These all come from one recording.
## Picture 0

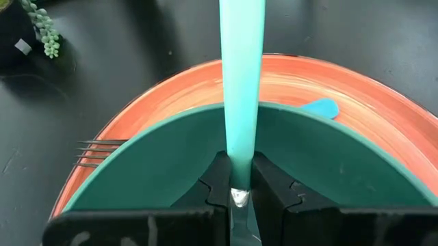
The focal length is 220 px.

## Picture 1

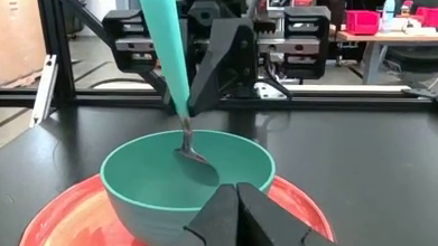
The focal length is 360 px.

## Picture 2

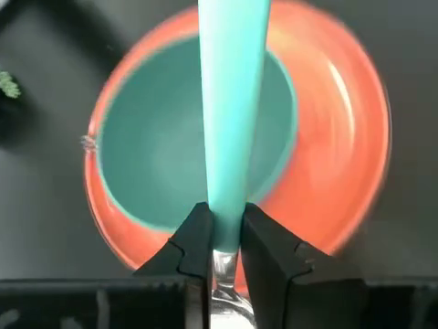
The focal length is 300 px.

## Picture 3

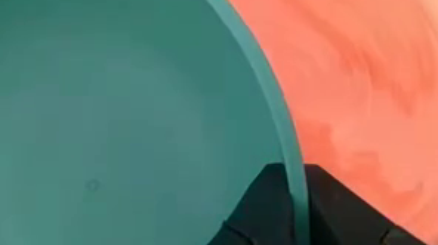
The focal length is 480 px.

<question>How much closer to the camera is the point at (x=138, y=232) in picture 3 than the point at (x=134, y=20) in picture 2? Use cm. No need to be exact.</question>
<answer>21 cm</answer>
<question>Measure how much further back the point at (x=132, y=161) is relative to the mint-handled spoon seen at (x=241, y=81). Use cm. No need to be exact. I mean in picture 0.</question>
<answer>3 cm</answer>
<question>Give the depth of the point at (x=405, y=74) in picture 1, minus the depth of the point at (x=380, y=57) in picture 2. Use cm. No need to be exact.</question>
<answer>244 cm</answer>
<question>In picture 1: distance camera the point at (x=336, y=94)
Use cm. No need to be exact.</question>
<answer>71 cm</answer>
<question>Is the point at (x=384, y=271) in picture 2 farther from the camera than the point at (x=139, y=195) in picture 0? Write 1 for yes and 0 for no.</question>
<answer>1</answer>
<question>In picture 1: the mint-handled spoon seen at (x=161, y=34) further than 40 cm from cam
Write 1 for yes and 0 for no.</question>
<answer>0</answer>
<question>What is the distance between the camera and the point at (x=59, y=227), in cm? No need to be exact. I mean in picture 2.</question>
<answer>32 cm</answer>
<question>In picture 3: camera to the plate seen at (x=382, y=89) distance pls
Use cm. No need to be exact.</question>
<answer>28 cm</answer>
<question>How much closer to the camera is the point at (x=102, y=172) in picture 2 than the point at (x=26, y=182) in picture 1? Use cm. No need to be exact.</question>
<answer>22 cm</answer>
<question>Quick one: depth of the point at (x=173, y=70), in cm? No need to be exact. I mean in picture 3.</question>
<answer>13 cm</answer>
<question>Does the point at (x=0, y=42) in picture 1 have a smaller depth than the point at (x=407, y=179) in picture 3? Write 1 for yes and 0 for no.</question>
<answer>0</answer>
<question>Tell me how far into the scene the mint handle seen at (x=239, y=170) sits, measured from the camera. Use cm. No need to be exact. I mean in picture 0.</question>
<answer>10 cm</answer>
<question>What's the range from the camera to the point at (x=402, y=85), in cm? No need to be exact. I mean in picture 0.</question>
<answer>19 cm</answer>
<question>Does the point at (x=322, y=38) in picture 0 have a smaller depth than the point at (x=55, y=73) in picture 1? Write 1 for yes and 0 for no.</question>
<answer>1</answer>
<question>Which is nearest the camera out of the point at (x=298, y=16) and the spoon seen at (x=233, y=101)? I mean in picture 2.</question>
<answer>the spoon seen at (x=233, y=101)</answer>
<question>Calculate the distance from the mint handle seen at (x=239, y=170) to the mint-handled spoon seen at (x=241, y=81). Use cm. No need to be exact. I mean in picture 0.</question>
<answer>4 cm</answer>
